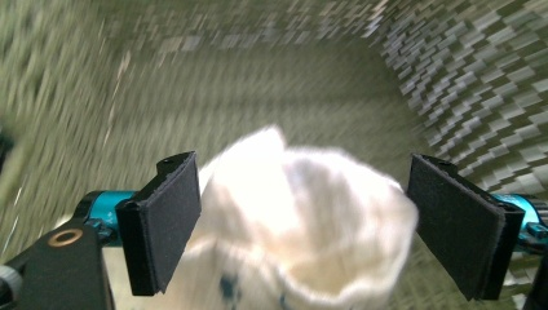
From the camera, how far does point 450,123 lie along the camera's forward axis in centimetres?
20.9

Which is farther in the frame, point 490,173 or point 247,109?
point 247,109

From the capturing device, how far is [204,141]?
21.3cm

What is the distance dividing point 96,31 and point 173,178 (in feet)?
0.662

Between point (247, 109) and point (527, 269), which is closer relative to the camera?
point (527, 269)

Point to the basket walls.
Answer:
(465, 71)

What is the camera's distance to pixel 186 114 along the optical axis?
22.7 cm

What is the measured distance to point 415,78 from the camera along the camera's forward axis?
237 mm

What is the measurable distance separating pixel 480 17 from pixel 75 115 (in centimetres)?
26.8

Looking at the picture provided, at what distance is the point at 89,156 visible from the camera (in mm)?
196

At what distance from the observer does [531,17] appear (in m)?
0.152

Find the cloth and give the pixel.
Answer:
[297,213]

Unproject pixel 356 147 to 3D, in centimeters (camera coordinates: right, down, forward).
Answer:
(6.2, -0.5, 21.4)

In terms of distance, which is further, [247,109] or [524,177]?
[247,109]

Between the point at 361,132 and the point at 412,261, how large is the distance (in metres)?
0.099

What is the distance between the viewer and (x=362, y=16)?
0.261 metres

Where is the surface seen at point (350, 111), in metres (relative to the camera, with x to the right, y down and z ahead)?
(0.063, -0.036, 0.233)

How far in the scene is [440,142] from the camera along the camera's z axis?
0.707 feet

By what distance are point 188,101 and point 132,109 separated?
1.77 inches
